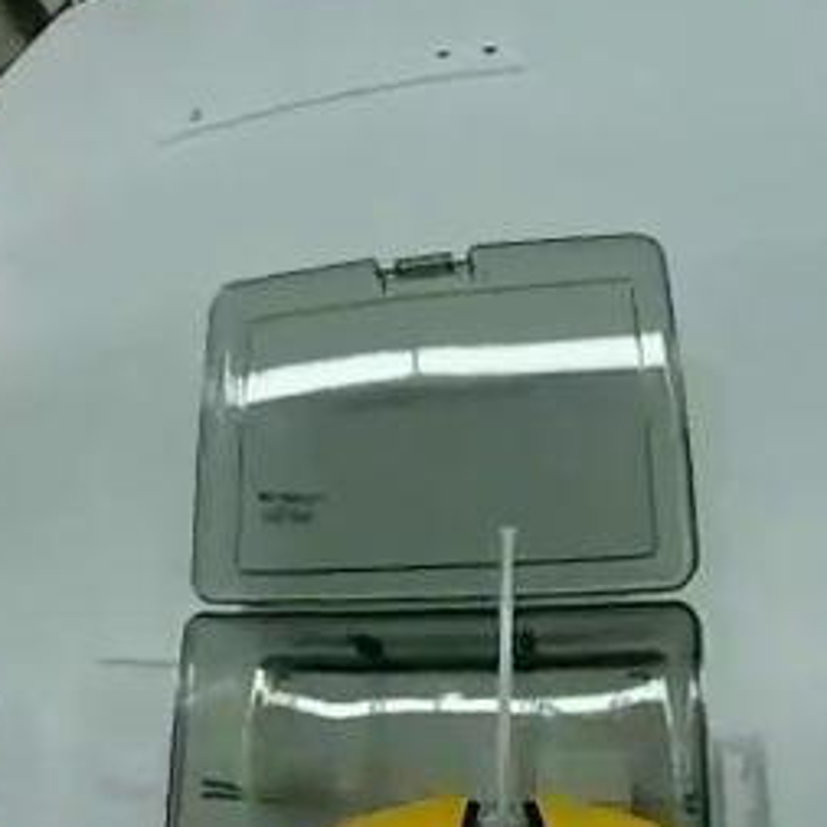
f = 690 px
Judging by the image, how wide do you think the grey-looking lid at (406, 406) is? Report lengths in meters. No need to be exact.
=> 0.12
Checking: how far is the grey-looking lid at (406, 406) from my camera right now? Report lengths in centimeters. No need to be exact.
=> 23
